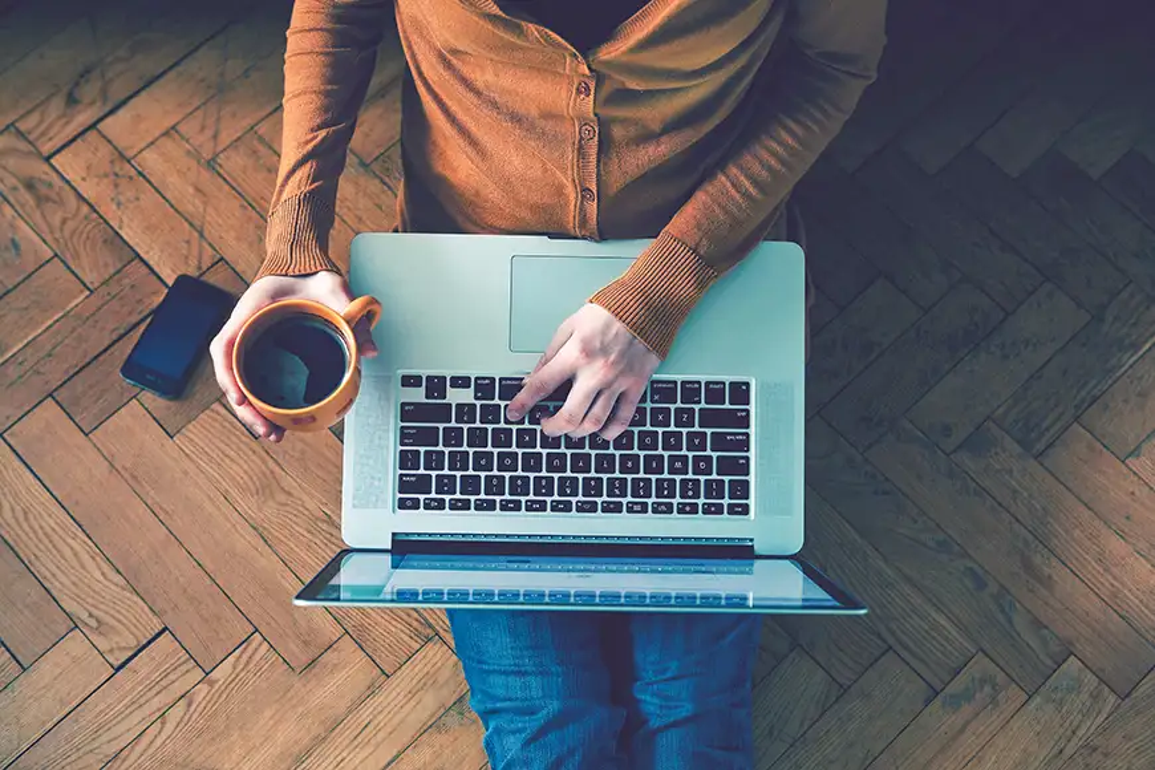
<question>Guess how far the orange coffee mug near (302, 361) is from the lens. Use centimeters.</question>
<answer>86.4 centimeters</answer>
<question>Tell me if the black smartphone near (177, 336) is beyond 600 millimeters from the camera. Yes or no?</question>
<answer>yes</answer>
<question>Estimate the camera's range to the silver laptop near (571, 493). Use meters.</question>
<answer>0.948 meters</answer>
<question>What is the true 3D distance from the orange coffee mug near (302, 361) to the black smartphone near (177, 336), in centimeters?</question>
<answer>43.7 centimeters</answer>
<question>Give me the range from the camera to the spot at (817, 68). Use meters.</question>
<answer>0.935 meters</answer>
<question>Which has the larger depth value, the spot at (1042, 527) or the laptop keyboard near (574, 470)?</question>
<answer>the spot at (1042, 527)</answer>
